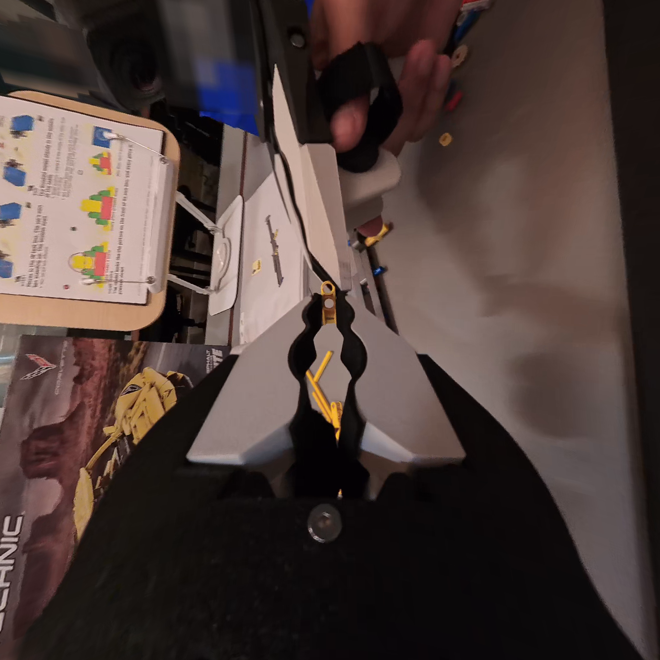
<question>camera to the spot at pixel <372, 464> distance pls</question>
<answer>Roughly 0.071 meters.</answer>
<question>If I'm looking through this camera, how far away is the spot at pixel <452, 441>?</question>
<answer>I'd say 0.068 meters.</answer>
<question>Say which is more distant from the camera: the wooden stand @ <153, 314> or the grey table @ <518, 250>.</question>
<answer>The wooden stand, by depth.</answer>
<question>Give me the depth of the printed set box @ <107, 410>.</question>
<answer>Maybe 0.371 meters.</answer>
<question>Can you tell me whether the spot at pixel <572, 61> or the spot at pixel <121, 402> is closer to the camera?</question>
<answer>The spot at pixel <572, 61>, I think.</answer>
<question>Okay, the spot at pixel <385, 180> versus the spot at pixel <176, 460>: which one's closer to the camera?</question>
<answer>The nearer one is the spot at pixel <176, 460>.</answer>
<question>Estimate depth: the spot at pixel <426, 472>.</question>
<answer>Roughly 0.062 meters.</answer>
